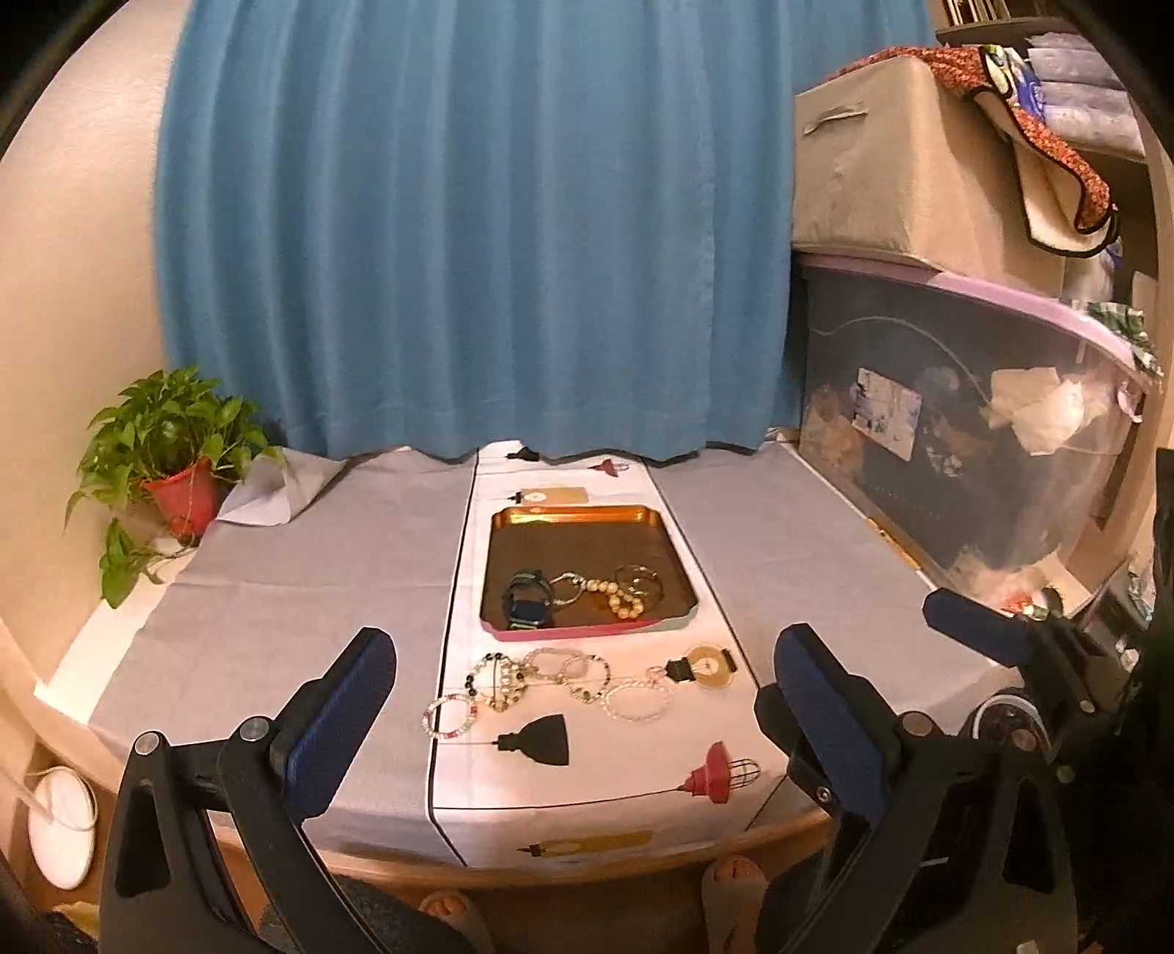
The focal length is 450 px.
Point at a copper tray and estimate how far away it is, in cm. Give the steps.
Location: (588, 541)
Edges: (486, 574), (685, 571)
Apparent size = sqrt((685 - 486)^2 + (574 - 571)^2) = 199 px
Actual size ≈ 26.4 cm
Distance from the camera = focal length * actual size / apparent size = 450 * 26.4 / 199 = 59.7 cm
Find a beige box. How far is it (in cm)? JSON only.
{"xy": [915, 194], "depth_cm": 36.4}
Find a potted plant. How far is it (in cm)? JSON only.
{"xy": [197, 459], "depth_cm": 55.5}
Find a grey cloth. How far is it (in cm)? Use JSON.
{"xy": [266, 604], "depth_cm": 50.0}
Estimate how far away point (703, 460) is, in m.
0.905
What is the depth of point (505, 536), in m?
0.667
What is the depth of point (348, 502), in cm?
74.1
